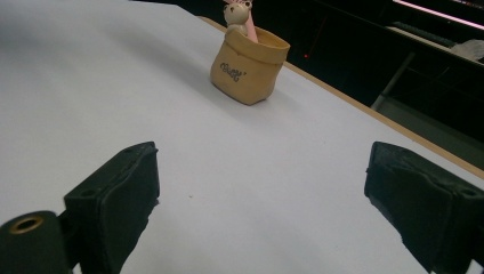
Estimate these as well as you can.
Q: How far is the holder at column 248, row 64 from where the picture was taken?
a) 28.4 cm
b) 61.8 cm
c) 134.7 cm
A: a) 28.4 cm
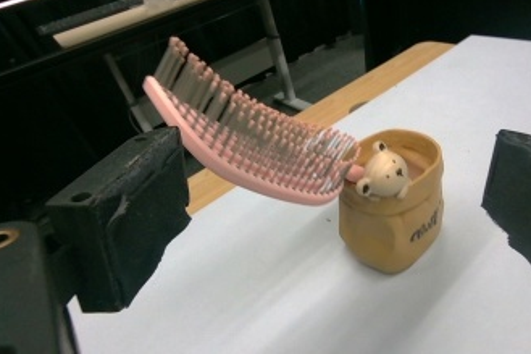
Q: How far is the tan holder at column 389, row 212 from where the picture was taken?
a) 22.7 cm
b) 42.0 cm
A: a) 22.7 cm
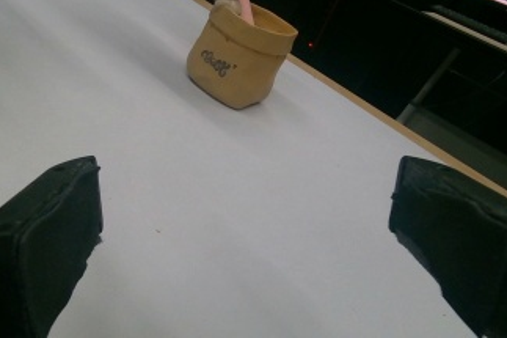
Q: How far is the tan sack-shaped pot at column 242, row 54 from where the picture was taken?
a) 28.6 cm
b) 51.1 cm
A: a) 28.6 cm
